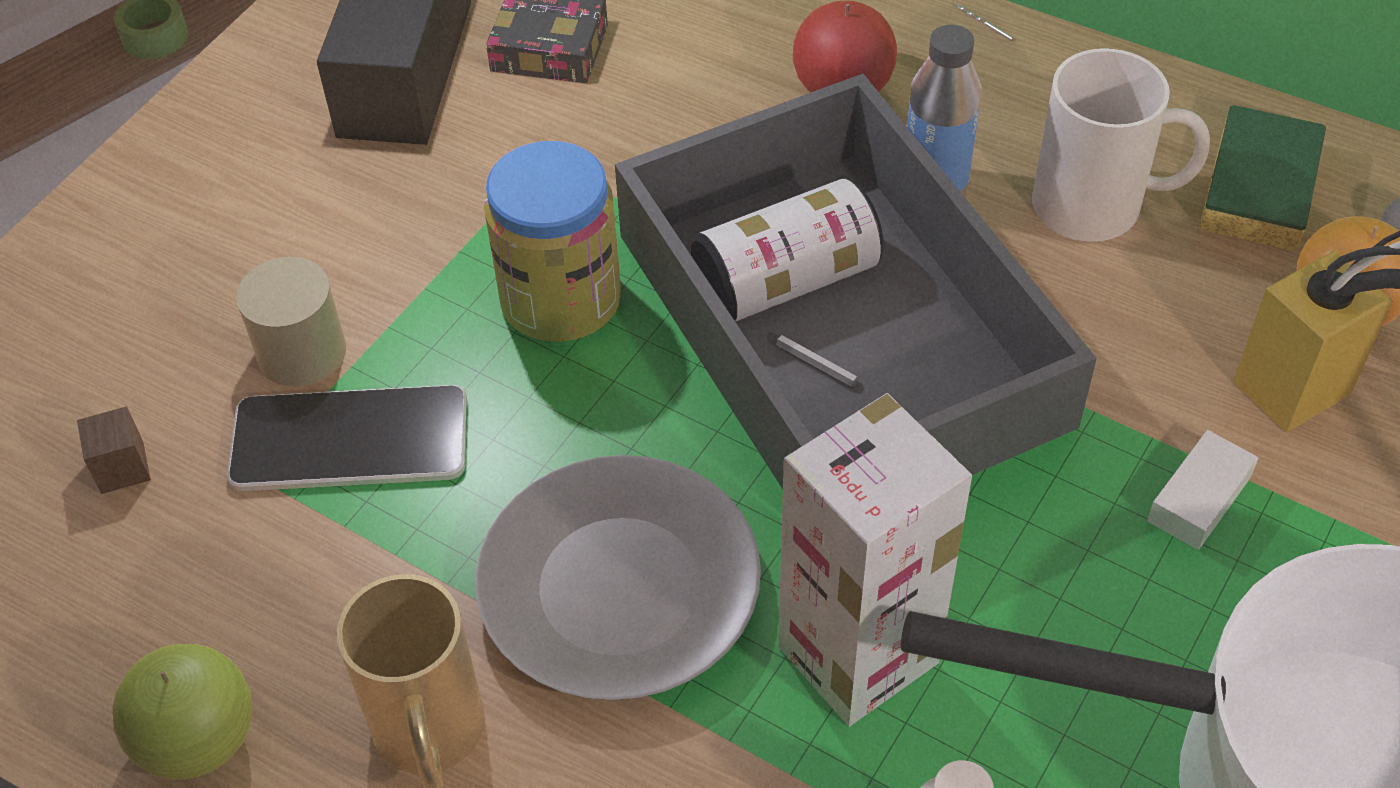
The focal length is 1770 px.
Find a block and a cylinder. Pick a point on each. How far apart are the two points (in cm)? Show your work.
Block: pixel (113, 450), depth ≈ 114.0 cm
Cylinder: pixel (291, 321), depth ≈ 117.1 cm
Difference in the image plane ≈ 13.7 cm
Depth difference = 117.1 - 114.0 = 3.1 cm
Distance = √(difference in the image plane² + depth difference²) = √(13.7² + 3.1²) = 14.0 cm
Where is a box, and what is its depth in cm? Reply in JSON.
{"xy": [866, 552], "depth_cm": 89.9}
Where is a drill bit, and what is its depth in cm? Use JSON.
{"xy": [986, 23], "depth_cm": 142.9}
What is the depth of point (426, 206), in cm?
132.2
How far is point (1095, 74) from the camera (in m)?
1.259
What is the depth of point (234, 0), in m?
2.898
